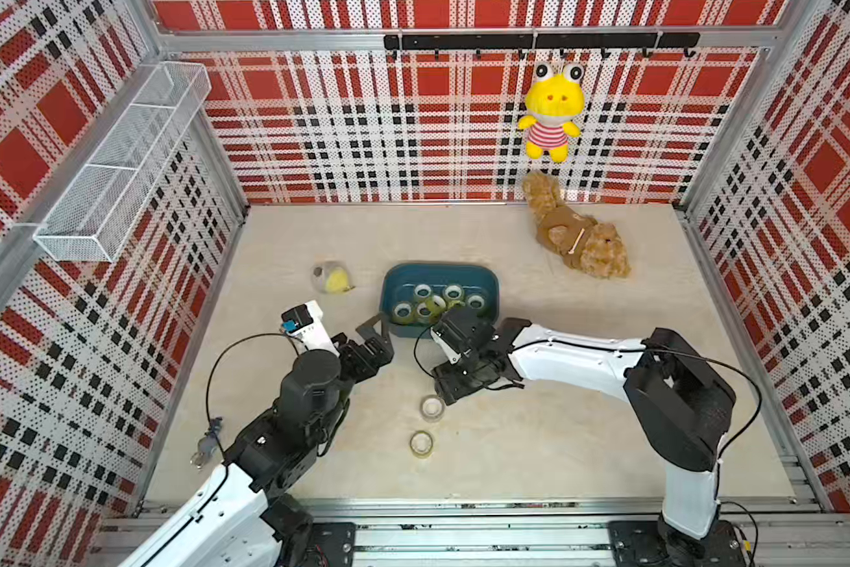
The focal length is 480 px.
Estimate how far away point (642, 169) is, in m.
1.208
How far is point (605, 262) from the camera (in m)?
1.009
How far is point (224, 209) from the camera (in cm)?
122.8
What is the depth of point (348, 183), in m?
1.255
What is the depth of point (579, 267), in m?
1.071
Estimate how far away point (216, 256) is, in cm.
117.8
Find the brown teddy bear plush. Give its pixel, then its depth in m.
(586, 245), 1.043 m
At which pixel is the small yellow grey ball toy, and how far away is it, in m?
(335, 277), 1.028 m
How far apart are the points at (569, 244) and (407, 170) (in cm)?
46.0
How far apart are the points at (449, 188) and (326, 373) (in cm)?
79.5
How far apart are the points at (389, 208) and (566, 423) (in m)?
0.699
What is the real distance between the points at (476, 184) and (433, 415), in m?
0.631
